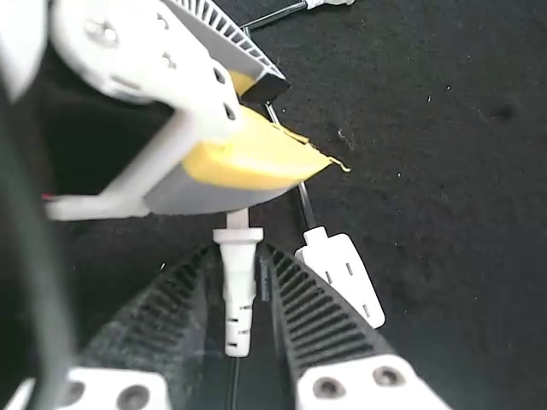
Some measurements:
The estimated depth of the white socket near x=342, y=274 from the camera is 0.191 meters.
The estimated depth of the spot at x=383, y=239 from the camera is 0.223 meters.
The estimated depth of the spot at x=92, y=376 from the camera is 0.073 meters.
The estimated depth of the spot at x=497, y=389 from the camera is 0.211 meters.
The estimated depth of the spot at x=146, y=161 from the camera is 0.081 meters.
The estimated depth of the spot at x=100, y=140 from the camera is 0.072 meters.
